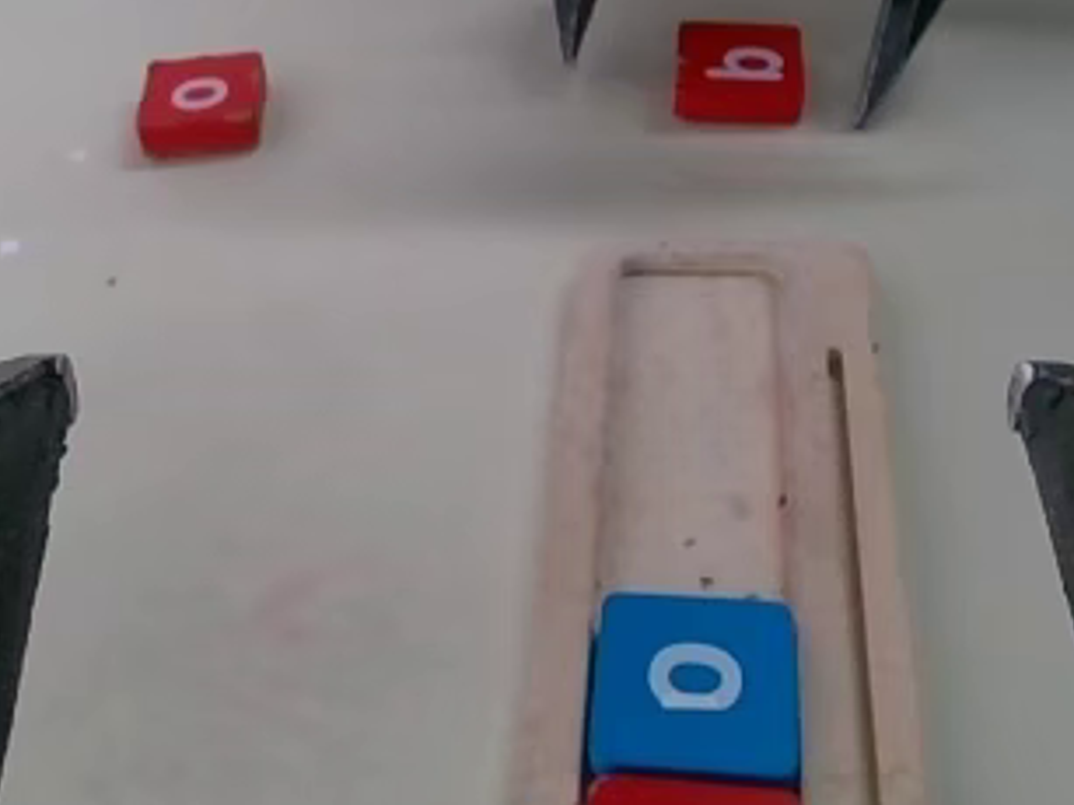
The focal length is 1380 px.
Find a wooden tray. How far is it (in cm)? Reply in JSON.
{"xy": [718, 418], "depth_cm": 25.3}
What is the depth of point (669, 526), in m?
0.236
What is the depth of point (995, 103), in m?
0.319
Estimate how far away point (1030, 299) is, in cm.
26.9
